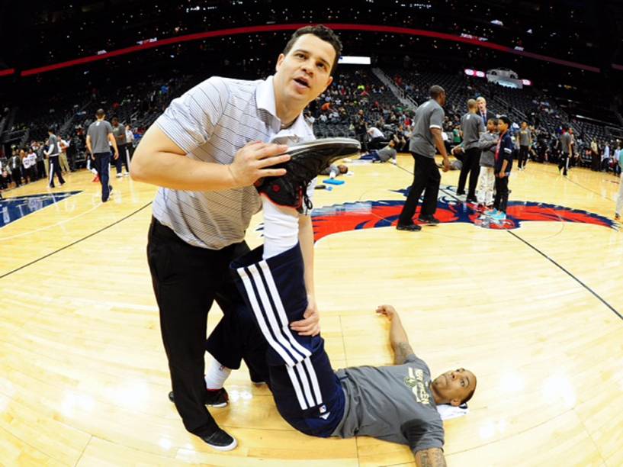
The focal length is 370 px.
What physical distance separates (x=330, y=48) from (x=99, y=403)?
197 cm

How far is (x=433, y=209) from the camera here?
4.92m

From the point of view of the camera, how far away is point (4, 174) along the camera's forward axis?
9492 millimetres

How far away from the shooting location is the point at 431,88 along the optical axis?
4.59 m

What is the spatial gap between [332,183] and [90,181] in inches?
244

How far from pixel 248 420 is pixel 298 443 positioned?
0.28 metres

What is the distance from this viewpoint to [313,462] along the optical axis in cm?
154

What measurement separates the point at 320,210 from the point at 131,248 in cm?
259

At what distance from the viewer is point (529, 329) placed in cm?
253

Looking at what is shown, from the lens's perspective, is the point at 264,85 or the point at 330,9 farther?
the point at 330,9

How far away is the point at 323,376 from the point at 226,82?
1.12 m

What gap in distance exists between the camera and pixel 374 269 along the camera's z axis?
3484 millimetres

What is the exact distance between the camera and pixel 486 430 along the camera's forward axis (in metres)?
1.70

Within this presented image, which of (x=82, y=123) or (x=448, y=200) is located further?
(x=82, y=123)

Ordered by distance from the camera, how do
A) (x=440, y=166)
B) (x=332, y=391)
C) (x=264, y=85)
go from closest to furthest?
(x=264, y=85)
(x=332, y=391)
(x=440, y=166)

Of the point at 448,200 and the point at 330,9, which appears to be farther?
the point at 330,9

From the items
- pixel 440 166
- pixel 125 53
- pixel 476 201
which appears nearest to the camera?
pixel 476 201

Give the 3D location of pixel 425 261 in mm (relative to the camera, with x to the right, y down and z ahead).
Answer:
(1135, 278, 3703)

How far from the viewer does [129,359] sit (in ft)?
7.31

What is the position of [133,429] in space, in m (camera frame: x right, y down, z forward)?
(-0.83, 0.91, 1.71)

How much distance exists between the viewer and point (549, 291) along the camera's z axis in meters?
3.10

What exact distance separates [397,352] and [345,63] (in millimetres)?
29358

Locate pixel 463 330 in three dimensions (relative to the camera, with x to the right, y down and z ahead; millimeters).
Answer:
(1021, 649, 2494)
